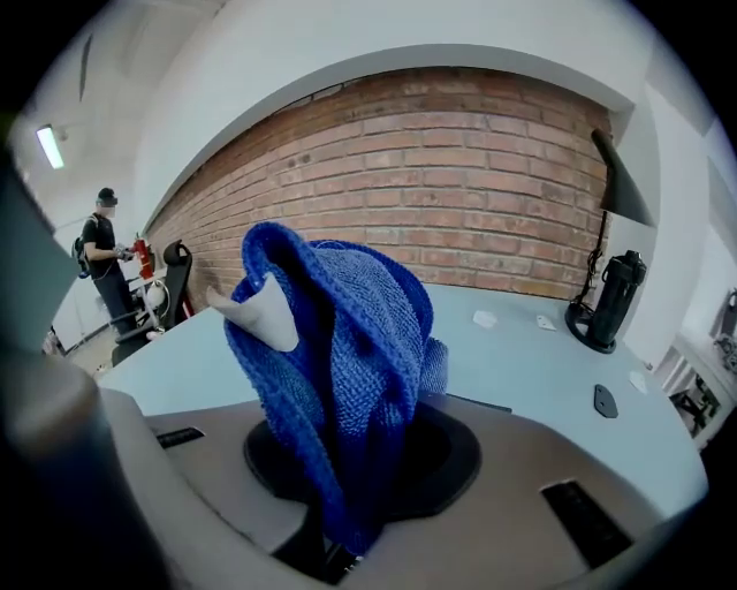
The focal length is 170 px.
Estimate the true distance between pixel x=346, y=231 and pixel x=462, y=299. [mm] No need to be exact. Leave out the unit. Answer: 428
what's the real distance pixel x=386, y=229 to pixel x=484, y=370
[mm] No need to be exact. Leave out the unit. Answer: 458
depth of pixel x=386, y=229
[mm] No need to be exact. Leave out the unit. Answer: 531
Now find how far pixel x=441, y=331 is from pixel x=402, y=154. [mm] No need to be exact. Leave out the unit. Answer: 489
